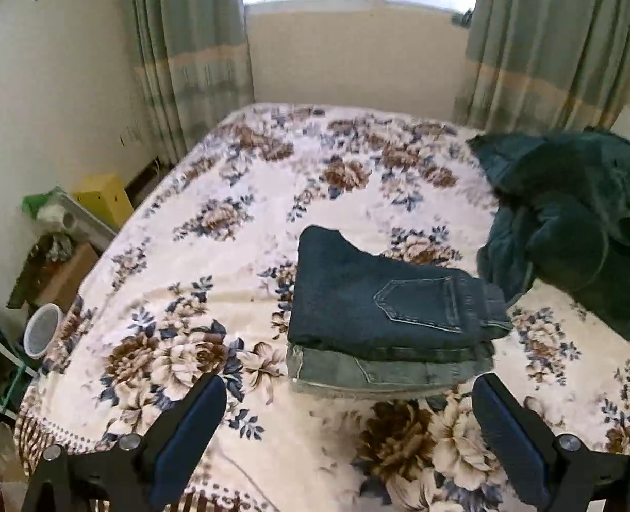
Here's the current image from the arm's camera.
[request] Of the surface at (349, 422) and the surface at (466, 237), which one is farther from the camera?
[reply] the surface at (466, 237)
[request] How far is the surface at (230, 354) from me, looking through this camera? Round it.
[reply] 55 cm
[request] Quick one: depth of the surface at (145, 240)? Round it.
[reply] 80 cm
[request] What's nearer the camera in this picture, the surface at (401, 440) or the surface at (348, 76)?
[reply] the surface at (401, 440)
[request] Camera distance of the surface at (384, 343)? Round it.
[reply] 37 cm
